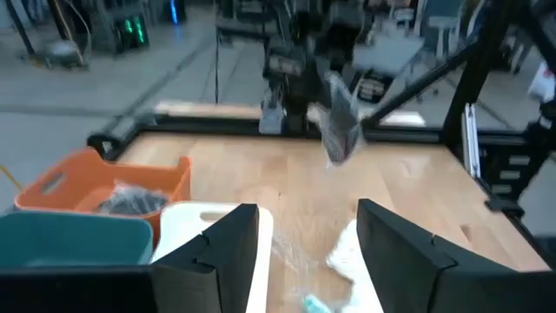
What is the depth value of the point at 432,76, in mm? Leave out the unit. 582
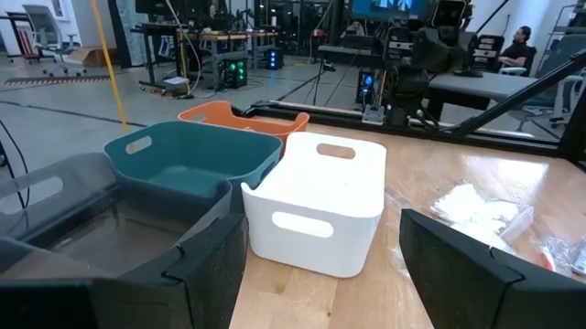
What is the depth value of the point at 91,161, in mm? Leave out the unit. 338
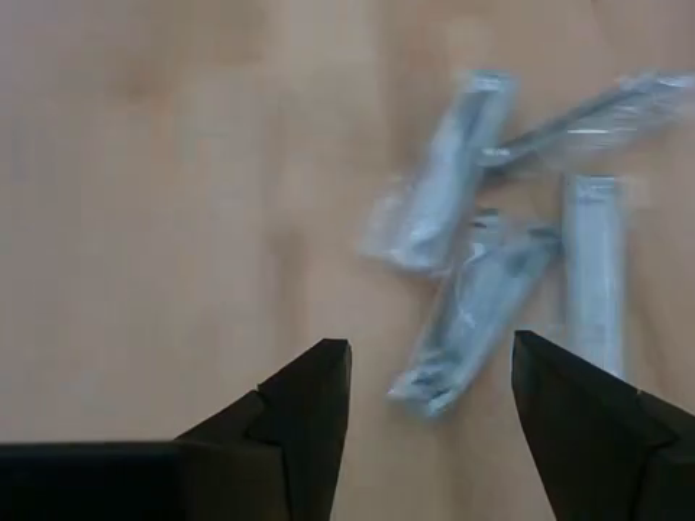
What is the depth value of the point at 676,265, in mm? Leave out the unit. 151
